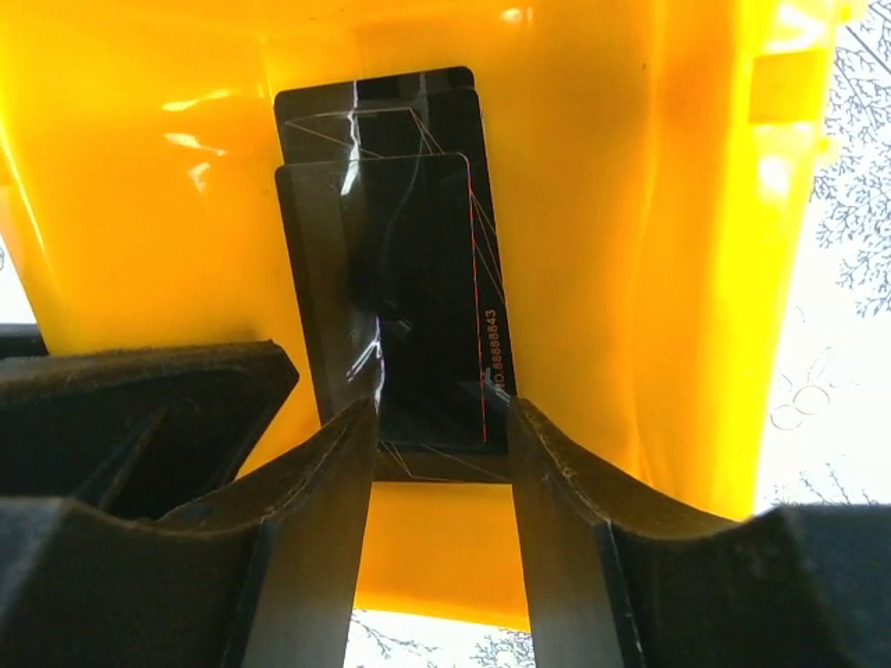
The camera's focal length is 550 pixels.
[INFO] gripper lateral delta to the yellow box located at [167, 209]: left: 6 centimeters
[INFO] range to the yellow box located at [167, 209]: 12 centimeters
